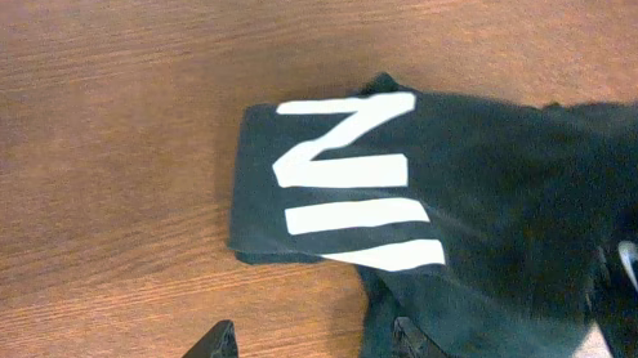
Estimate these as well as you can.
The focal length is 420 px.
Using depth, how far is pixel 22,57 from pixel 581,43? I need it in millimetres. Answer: 472
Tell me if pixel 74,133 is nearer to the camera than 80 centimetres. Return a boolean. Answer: True
